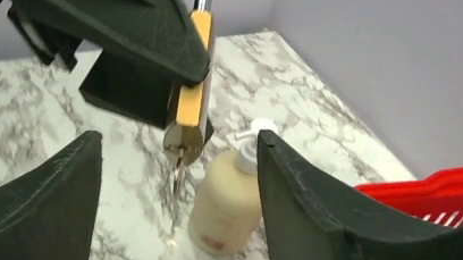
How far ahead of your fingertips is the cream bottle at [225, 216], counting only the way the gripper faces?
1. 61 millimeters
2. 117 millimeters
2.
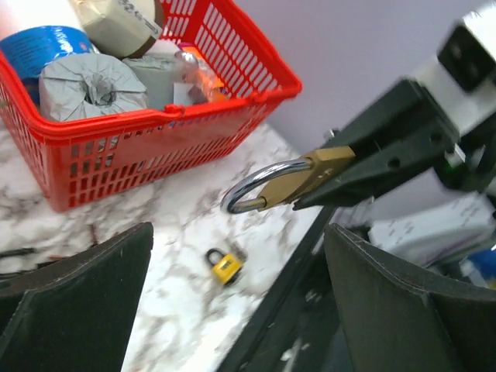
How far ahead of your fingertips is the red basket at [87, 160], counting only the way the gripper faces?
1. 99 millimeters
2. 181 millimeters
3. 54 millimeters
2.
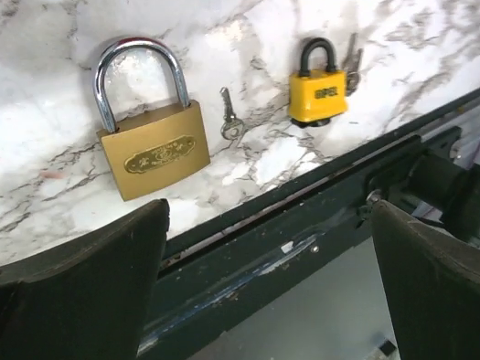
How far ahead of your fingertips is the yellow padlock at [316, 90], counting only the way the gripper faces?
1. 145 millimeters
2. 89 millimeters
1.
